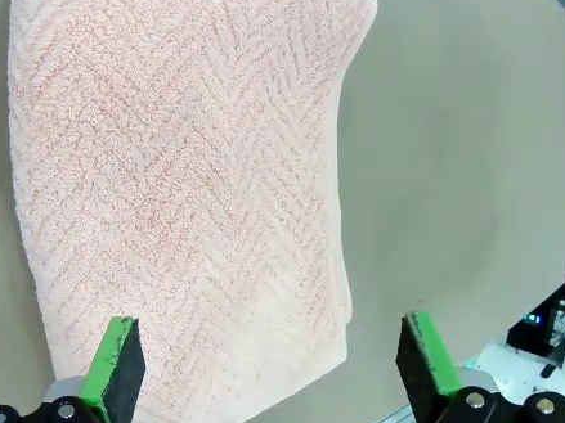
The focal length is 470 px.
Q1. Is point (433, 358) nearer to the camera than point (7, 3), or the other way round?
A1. point (433, 358)

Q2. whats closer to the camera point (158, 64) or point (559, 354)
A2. point (158, 64)

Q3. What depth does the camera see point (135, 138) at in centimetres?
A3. about 19.2 cm

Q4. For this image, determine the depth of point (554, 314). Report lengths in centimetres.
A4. about 260.7 cm

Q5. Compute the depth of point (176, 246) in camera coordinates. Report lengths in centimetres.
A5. about 21.5 cm

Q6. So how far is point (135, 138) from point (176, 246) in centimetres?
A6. about 5.4 cm

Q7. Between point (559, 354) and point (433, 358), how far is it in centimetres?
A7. about 236.5 cm

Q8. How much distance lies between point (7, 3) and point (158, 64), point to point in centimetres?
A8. about 9.1 cm

